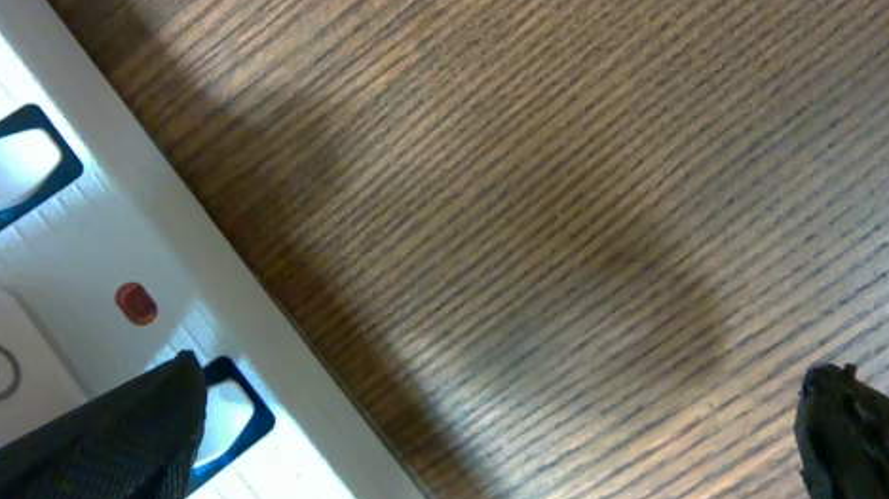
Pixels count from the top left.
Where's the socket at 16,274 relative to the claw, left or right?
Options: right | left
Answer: left
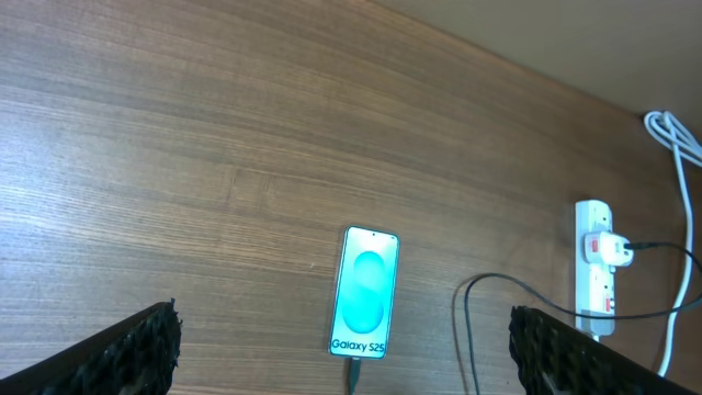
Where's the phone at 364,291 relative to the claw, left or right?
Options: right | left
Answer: right
